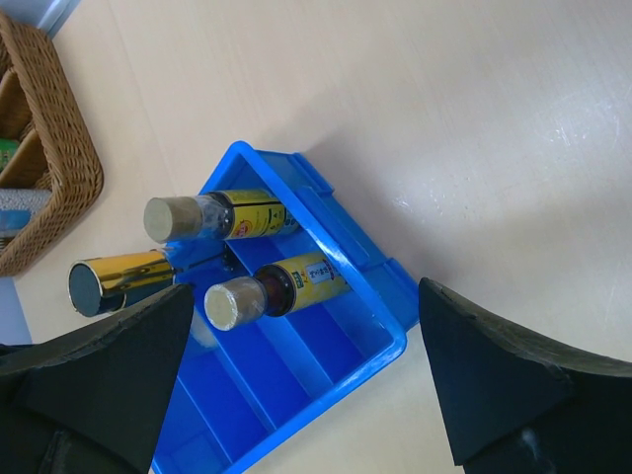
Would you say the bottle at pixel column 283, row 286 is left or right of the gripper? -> Left
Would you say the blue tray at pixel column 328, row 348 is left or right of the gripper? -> Right
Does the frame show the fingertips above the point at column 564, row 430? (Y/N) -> Y
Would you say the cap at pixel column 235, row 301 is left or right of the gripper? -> Left
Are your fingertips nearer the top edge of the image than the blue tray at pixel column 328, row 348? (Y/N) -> Y
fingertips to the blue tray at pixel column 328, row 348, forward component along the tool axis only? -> 6 cm
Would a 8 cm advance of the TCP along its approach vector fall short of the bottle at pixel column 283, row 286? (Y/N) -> N
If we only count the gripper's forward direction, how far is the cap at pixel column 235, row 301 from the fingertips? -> 4 cm
